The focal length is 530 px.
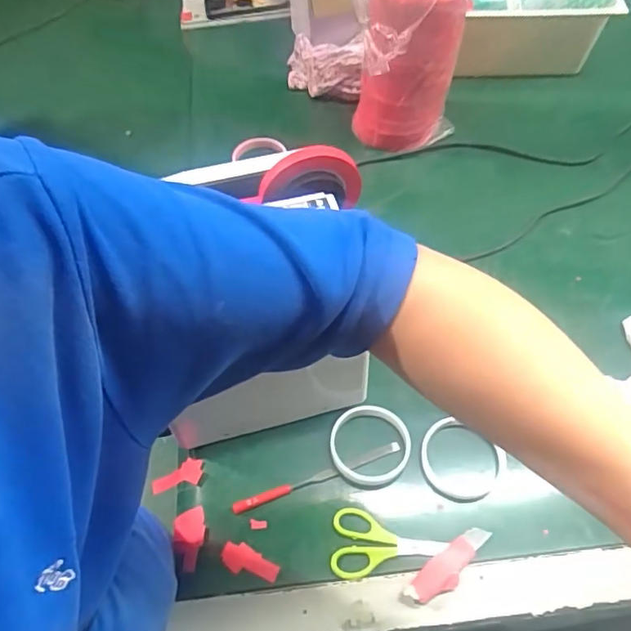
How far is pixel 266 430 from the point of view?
23.00 inches

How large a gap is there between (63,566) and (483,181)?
0.73m

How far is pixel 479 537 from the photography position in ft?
1.69

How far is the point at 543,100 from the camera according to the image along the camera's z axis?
0.88 metres

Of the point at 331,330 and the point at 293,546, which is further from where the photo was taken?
the point at 293,546

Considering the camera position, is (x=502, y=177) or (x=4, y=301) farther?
(x=502, y=177)

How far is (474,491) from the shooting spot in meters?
0.55

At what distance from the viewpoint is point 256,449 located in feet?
1.88

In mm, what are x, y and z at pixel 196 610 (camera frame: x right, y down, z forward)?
(-110, 273, 485)

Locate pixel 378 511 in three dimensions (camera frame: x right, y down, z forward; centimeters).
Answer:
(6.4, 19.8, 53.6)

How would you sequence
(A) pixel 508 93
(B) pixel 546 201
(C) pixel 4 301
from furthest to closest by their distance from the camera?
(A) pixel 508 93 > (B) pixel 546 201 > (C) pixel 4 301

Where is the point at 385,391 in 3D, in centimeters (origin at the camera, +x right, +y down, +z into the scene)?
(7.7, 8.5, 59.2)

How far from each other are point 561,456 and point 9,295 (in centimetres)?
23.0

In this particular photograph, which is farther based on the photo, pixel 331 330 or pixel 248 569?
pixel 248 569

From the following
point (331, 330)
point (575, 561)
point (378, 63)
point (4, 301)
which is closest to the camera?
point (4, 301)

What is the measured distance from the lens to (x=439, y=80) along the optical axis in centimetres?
74.8

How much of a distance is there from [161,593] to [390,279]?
363 mm

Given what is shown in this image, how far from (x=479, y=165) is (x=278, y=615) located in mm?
658

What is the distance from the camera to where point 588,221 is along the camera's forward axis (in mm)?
731

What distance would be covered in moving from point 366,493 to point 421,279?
34.0 centimetres

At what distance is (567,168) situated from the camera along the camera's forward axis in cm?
79.2

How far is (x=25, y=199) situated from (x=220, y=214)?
8.2 centimetres

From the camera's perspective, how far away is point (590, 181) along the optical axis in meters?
0.77
